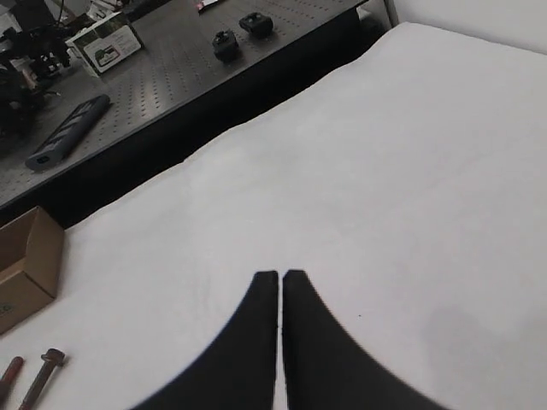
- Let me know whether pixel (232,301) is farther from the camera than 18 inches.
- No.
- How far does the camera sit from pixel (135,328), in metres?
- 0.370 metres.
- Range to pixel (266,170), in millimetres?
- 482 millimetres.
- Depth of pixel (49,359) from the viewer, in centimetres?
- 36.7 centimetres.
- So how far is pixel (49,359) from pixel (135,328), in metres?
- 0.077 metres.
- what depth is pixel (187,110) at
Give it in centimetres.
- 60.9 centimetres.
